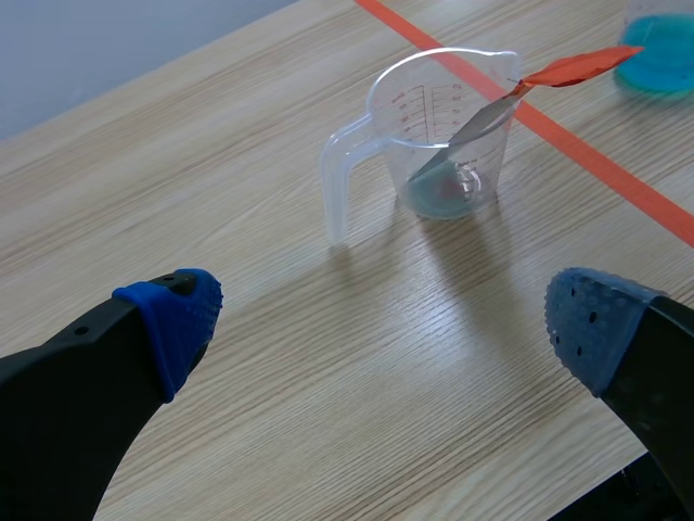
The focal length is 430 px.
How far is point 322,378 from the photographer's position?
268 mm

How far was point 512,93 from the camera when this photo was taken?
24.3cm

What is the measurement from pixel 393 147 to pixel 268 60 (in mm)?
314

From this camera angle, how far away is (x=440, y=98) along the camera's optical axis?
11.85 inches

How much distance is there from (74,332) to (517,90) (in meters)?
0.247

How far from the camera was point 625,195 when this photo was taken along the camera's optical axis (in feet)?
0.959

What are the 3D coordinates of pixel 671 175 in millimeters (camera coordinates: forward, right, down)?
(293, 223, -65)

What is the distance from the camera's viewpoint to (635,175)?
11.78 inches

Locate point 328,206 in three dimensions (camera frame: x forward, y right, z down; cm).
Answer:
(29.9, -1.6, -4.3)

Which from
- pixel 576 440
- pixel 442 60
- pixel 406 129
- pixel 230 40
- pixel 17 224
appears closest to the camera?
pixel 576 440

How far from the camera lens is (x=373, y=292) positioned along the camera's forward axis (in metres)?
0.293

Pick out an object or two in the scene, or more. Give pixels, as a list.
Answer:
- clear measuring cup (438, 137)

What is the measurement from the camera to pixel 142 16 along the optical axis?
2.975 ft

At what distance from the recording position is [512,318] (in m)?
0.263

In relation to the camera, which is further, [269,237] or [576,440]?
[269,237]

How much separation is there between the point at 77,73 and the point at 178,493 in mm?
813

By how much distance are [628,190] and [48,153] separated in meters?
0.569

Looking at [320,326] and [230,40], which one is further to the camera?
[230,40]
